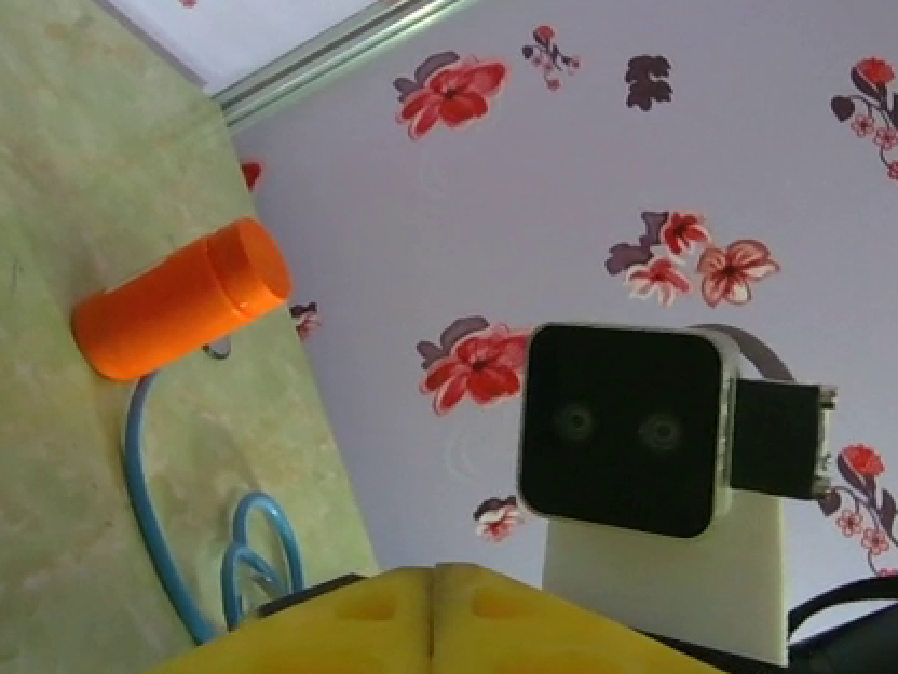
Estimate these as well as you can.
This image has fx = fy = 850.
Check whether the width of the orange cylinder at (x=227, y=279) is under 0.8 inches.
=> Nope.
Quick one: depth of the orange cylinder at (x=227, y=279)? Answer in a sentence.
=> Relative to the camera, the orange cylinder at (x=227, y=279) sits at a depth of 17.1 inches.
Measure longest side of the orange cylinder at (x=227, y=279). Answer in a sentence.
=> Based on the photo, the length of the orange cylinder at (x=227, y=279) is estimated at 4.6 inches.
